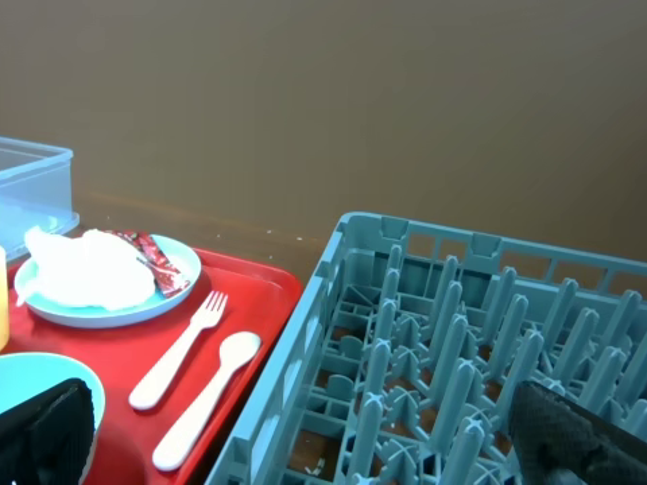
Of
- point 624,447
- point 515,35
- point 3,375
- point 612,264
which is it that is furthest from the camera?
point 515,35

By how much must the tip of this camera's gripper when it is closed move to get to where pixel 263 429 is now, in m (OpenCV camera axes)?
(-0.026, 0.060, 0.126)

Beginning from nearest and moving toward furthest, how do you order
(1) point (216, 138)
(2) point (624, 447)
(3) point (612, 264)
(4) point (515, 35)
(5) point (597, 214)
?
(2) point (624, 447) < (3) point (612, 264) < (4) point (515, 35) < (5) point (597, 214) < (1) point (216, 138)

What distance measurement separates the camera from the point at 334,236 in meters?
0.408

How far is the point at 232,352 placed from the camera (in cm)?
38.0

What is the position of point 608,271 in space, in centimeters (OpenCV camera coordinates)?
(28.1, 2.9, 44.3)

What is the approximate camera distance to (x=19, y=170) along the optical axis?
1.567 feet

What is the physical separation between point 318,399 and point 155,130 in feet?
1.643

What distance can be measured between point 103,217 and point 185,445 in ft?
1.489

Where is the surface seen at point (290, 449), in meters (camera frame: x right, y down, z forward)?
(-0.022, 0.139, 0.293)

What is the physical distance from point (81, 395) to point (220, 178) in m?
0.592

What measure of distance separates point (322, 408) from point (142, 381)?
0.465 ft

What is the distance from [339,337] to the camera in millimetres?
421

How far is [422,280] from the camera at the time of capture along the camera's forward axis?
18.96 inches

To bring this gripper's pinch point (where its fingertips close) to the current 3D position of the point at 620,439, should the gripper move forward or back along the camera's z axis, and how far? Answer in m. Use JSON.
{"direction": "back", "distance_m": 0.025}

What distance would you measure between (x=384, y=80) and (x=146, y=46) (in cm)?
34.4

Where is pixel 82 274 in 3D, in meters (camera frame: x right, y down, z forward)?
(-0.250, 0.033, 0.441)

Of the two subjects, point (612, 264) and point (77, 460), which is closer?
point (77, 460)

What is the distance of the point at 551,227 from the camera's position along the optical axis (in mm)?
566

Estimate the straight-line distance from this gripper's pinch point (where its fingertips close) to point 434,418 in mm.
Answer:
275

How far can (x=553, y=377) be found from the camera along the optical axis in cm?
38.3

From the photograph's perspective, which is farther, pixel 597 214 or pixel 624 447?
pixel 597 214

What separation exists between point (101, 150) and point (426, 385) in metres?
0.611

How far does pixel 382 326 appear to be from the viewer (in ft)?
1.343

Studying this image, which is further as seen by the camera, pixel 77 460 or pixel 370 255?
pixel 370 255

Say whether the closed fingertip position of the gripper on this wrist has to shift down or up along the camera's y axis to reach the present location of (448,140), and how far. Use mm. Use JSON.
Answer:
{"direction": "up", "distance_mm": 163}

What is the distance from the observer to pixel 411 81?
0.543 m
